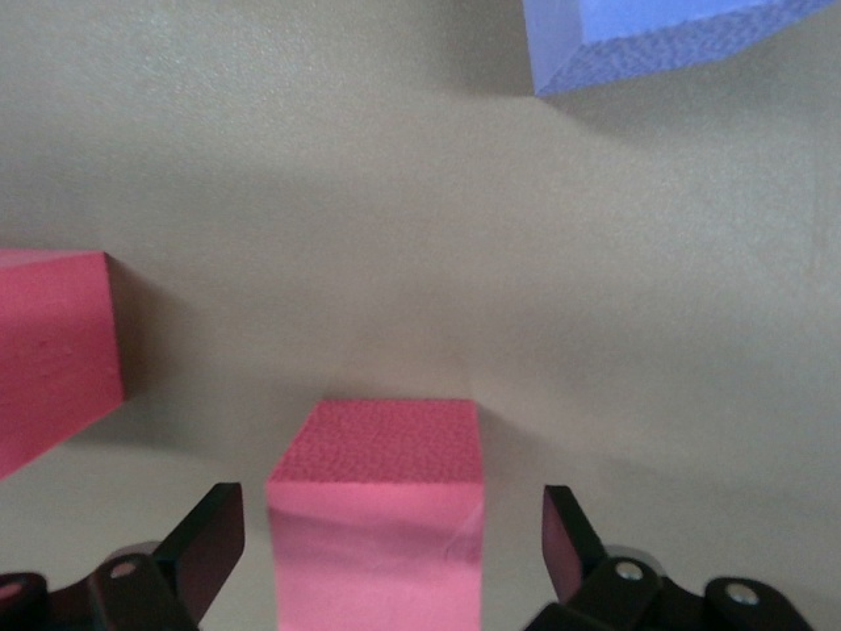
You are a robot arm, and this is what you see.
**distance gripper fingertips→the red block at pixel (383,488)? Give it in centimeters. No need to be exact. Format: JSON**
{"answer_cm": 3}

